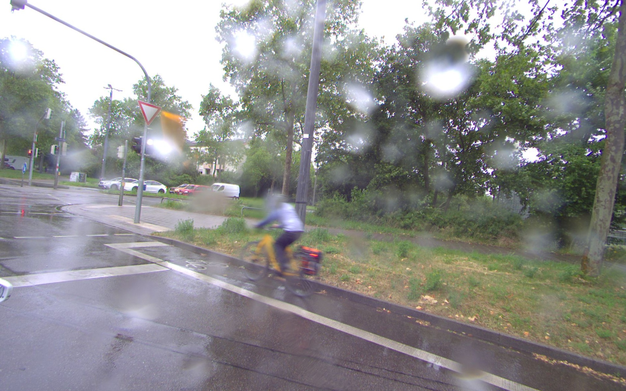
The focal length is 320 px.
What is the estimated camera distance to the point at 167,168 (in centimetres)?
5926

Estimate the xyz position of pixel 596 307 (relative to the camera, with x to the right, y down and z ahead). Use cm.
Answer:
(468, 164, 532)

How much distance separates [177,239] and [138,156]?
216 ft

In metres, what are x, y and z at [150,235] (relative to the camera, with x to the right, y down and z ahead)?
(-4.63, 0.85, 9.10)

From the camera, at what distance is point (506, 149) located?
15.9 m

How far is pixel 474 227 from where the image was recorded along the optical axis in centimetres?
1359

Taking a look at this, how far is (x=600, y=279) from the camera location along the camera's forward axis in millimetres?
6380

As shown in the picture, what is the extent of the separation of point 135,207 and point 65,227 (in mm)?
8720

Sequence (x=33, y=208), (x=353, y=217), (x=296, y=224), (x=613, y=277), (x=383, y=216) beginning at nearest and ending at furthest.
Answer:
(x=296, y=224) → (x=613, y=277) → (x=33, y=208) → (x=383, y=216) → (x=353, y=217)

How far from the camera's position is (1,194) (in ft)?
48.6

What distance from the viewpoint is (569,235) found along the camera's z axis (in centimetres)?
1307

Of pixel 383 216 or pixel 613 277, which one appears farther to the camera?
pixel 383 216

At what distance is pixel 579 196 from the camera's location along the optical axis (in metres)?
12.2

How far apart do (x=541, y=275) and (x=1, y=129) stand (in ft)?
183

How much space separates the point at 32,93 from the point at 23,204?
35570mm

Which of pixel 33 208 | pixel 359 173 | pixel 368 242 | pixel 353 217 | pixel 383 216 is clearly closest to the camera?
pixel 368 242

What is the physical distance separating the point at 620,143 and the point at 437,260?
13.5ft

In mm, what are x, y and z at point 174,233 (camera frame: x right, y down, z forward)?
(-4004, 812, 9181)

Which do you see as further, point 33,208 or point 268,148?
point 268,148

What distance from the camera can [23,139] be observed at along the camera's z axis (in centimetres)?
4776

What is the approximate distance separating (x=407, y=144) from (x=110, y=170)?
2469 inches

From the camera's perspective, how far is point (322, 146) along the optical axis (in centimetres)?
3041

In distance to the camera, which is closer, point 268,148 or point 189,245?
point 189,245
